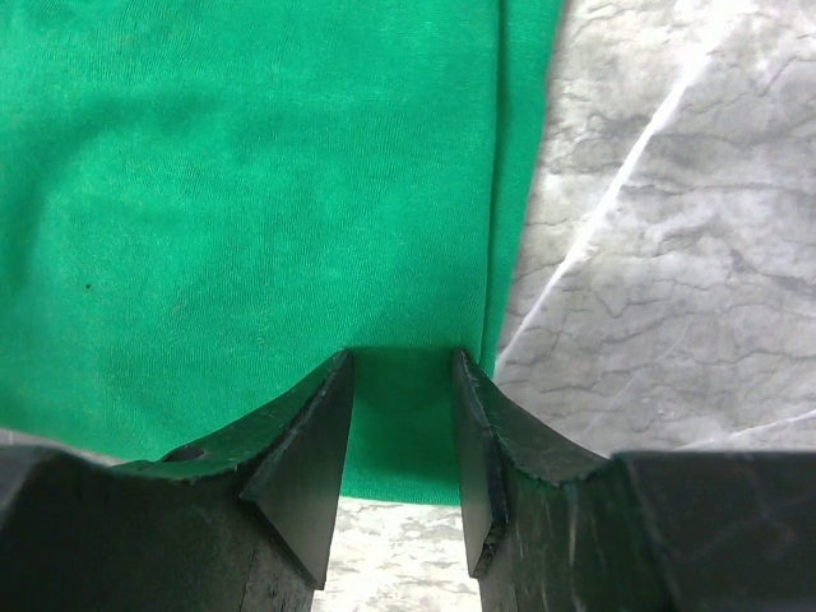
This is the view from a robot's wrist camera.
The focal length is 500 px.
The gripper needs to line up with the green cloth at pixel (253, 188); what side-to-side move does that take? left 4.2 cm
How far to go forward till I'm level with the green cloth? 3.4 cm
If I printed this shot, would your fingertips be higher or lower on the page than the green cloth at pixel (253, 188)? lower
